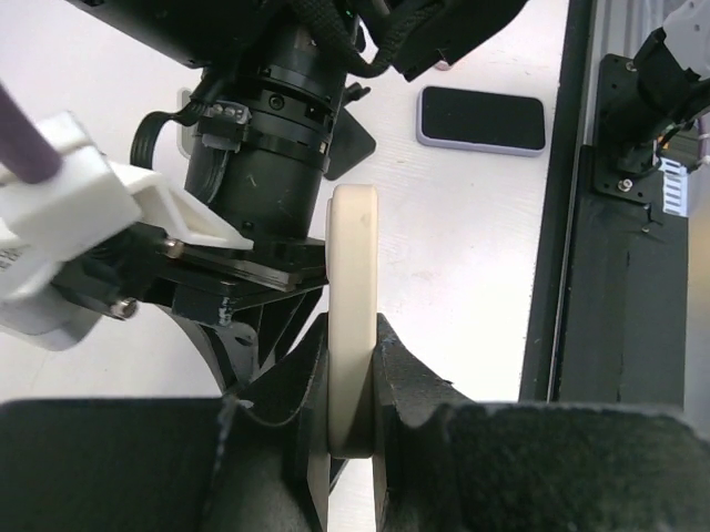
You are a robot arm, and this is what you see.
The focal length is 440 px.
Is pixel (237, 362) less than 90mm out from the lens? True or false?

False.

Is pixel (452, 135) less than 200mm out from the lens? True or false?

False.

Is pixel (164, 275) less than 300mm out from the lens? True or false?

True.

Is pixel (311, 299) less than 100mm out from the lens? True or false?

False.

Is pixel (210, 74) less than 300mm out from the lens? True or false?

True.

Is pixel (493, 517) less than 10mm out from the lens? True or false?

False.

